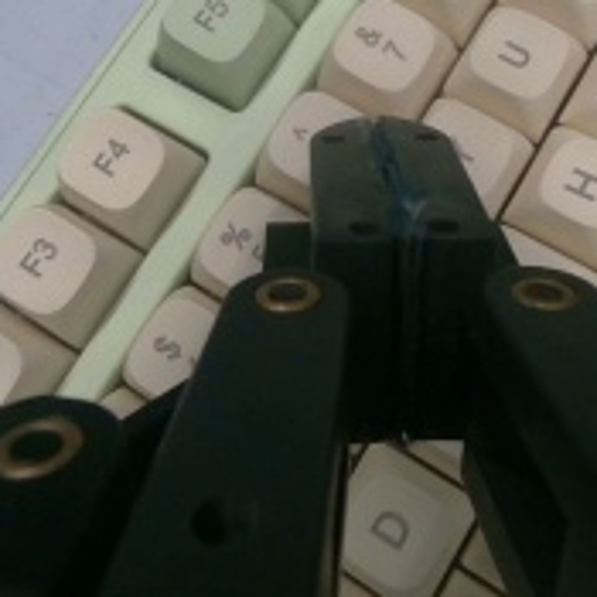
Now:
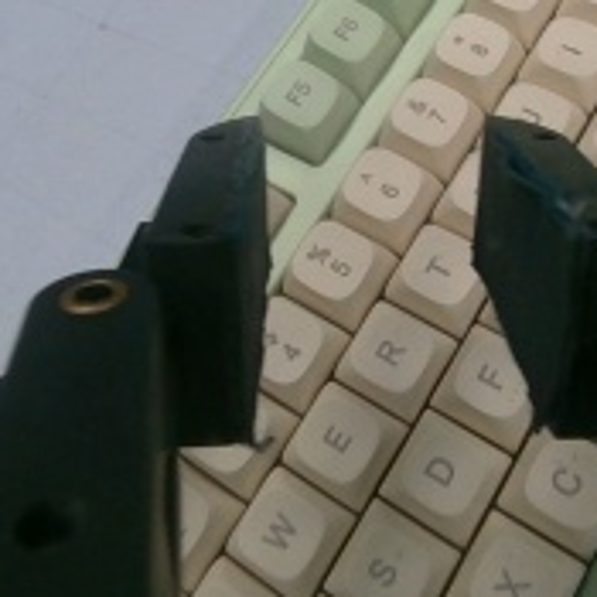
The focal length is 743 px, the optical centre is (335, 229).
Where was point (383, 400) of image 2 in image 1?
hidden
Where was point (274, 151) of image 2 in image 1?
[179, 90]
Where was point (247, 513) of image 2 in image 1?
hidden
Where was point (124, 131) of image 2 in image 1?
[3, 50]
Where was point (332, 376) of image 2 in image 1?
hidden
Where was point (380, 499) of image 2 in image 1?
hidden
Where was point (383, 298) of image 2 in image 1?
hidden
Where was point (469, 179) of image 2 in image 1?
hidden
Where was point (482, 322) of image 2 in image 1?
hidden
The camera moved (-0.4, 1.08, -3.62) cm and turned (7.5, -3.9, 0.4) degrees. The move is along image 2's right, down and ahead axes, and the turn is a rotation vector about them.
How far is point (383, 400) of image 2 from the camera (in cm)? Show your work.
Match in image 1: hidden, so can't triangulate
Estimated depth ≈ 13.8 cm
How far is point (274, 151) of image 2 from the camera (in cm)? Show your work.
Match in image 1: (179, 90)
Lens distortion: small
Without the rotation = (179, 90) rotated by (-7.5, 3.9, -0.4) degrees = (233, 191)
Parallax in x = 233 − 274 = -41 px
Pixels from centre = 233 − 335 = -102 px
Depth = (focal length × move right − pixels from centre × move ahead) ÷ parallax = (743 × (-0.4) − (-102) × (-3.62)) ÷ (-41) = (-297.2 − 369.24) ÷ (-41) = -666.44 ÷ (-41) = 16.3 cm
